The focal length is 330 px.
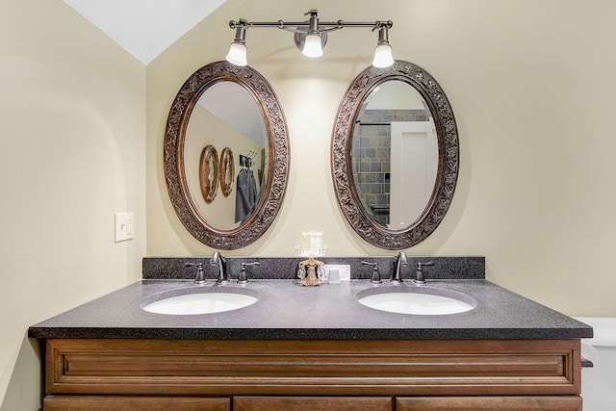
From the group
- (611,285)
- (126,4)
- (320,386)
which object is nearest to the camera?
(320,386)

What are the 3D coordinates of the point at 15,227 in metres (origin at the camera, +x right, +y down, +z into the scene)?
(-0.85, 0.06, 0.96)

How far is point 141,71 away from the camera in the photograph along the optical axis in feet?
5.32

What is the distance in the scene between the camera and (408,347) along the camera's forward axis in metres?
1.00

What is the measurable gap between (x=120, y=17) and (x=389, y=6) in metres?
1.20

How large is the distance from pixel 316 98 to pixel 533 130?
1.05 m

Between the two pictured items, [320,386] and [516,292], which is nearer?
[320,386]

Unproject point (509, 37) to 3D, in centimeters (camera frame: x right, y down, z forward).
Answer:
(97, -81, 160)

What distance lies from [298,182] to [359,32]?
79 cm

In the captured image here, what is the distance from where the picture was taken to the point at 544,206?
1.58 meters

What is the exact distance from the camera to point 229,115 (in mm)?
1638

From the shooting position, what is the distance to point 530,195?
1.58 metres

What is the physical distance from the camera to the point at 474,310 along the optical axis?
1152mm

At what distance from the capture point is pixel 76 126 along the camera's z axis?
119 cm

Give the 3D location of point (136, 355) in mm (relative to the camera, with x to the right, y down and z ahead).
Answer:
(-521, 456, 1010)

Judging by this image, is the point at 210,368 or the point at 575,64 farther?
the point at 575,64

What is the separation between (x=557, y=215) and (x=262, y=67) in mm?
1584

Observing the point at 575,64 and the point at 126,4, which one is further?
the point at 575,64

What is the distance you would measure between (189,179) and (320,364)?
1076 mm

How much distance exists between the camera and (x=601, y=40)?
1563 mm

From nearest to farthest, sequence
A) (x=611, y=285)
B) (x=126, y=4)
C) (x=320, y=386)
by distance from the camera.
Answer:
(x=320, y=386) → (x=126, y=4) → (x=611, y=285)

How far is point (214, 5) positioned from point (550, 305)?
2168 mm

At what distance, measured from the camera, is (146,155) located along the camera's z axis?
166 cm
